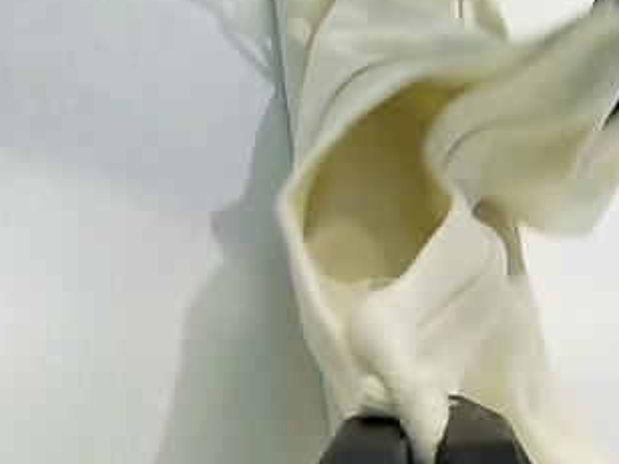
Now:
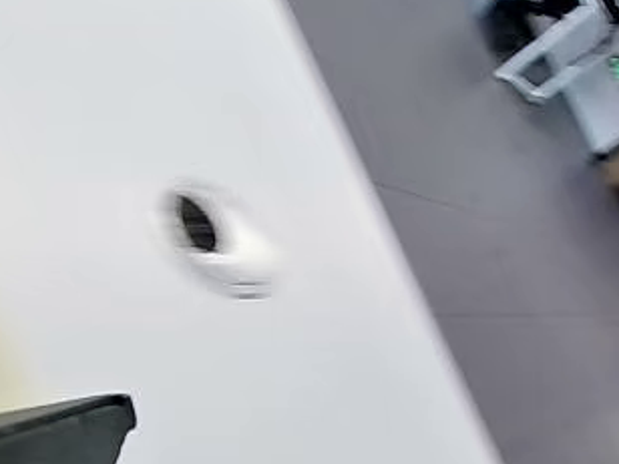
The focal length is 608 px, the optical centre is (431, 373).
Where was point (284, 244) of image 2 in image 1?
out of view
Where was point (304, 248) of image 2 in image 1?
out of view
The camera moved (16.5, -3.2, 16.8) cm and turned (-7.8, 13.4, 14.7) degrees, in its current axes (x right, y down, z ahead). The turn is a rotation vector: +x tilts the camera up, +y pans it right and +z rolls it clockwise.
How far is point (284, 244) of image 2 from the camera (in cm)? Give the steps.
Same point in image 1: out of view, so can't triangulate
Estimated depth: about 29.6 cm
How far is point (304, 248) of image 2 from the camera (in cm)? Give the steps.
Same point in image 1: out of view, so can't triangulate
Estimated depth: about 30.6 cm
